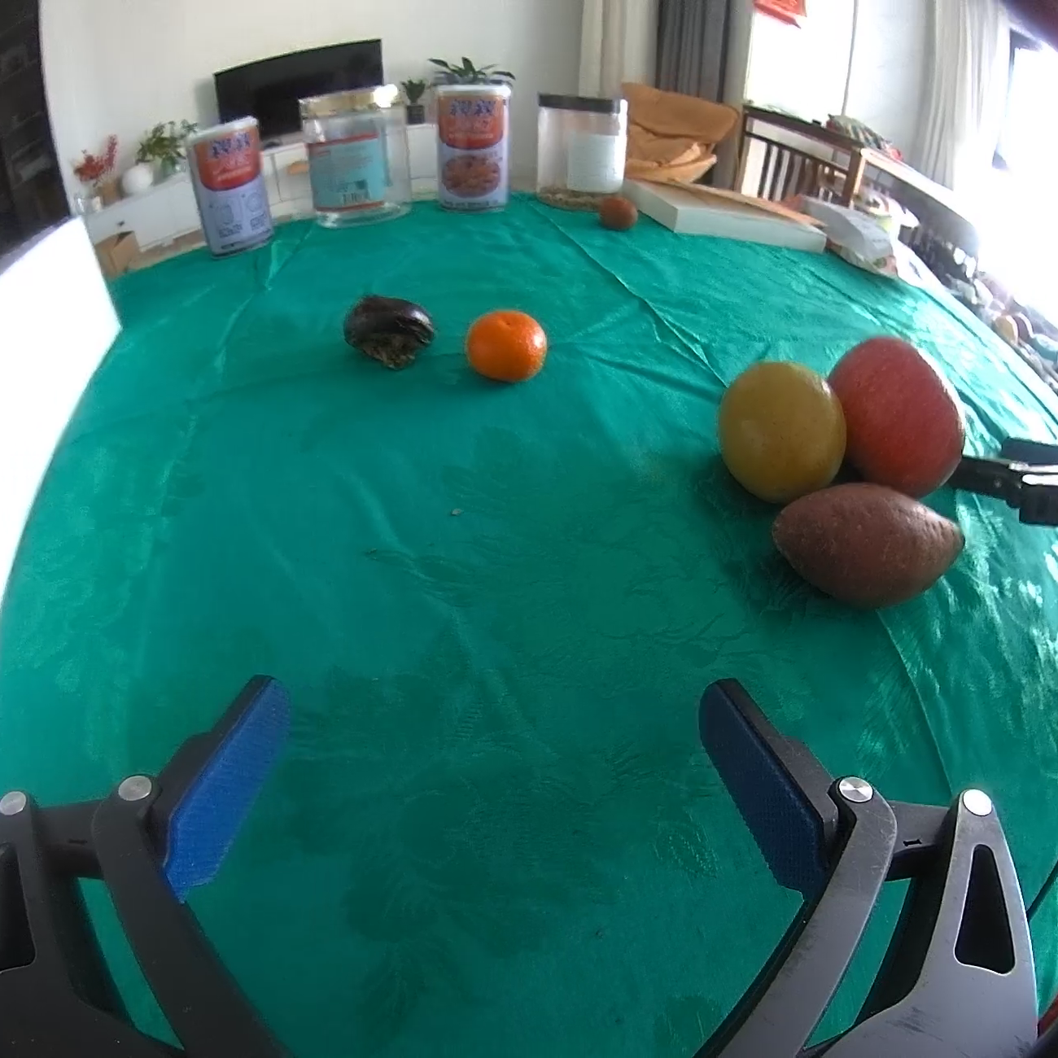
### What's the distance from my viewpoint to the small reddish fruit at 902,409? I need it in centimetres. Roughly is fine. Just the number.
13

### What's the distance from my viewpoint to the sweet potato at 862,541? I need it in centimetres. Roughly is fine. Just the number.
12

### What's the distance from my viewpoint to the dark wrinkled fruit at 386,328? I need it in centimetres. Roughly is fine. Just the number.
20

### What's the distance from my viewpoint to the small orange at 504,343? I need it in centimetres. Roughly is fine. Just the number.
19

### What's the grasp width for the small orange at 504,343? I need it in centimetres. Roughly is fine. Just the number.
3

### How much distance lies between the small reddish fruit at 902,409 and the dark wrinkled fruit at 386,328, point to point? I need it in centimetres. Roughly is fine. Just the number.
21

